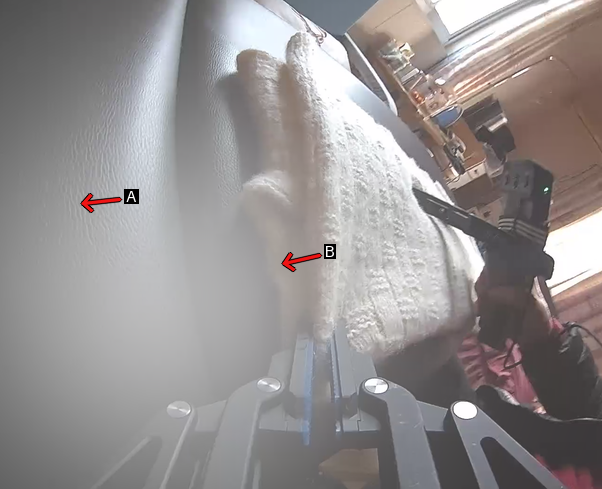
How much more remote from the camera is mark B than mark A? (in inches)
1.8in
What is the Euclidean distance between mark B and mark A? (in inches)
3.8in
